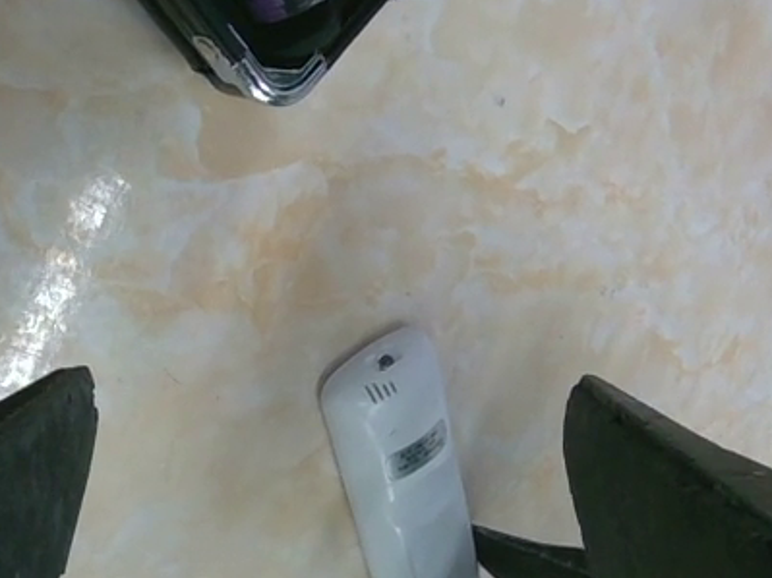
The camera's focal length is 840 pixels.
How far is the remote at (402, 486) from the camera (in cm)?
30.9
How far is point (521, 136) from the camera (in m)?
0.305
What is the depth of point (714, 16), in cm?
36.1
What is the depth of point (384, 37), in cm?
25.4
